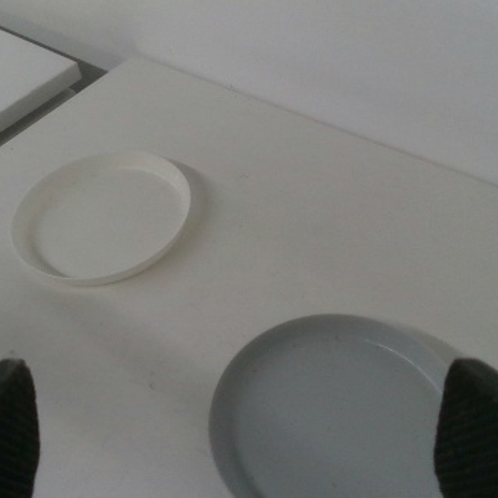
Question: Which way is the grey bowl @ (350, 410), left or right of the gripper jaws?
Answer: right

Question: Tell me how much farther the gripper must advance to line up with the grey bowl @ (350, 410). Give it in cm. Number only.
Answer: 32.5

